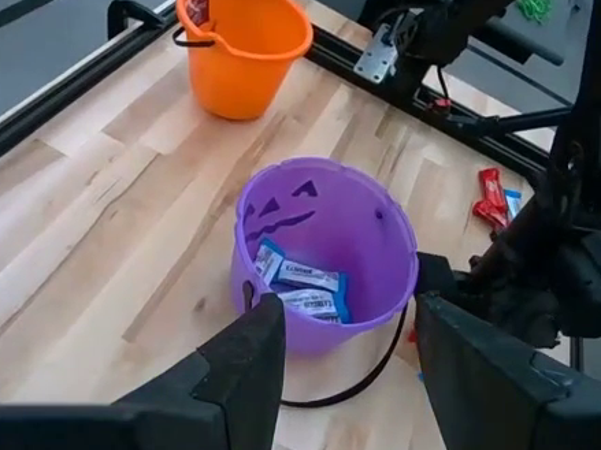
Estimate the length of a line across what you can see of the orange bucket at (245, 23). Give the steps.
True span ≈ 13.9 cm
Edge pixels: (189, 52), (304, 52)
Span in pixels = 304 - 189 = 115 px
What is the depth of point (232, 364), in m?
0.070
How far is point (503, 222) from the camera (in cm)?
65.7
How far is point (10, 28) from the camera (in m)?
1.726
